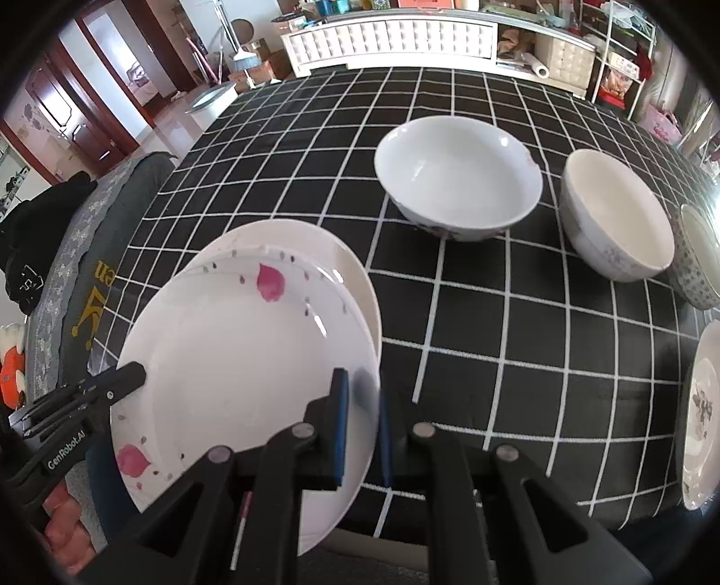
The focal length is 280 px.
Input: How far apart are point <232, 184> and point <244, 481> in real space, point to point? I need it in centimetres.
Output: about 30.6 cm
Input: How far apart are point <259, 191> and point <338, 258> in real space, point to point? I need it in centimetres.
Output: about 15.7 cm
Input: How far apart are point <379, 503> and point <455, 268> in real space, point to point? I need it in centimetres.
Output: about 16.5 cm
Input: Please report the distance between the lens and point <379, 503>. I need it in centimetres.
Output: about 13.7 cm
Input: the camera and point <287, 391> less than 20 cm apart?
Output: yes
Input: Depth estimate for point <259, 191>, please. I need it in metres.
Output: about 0.255 m
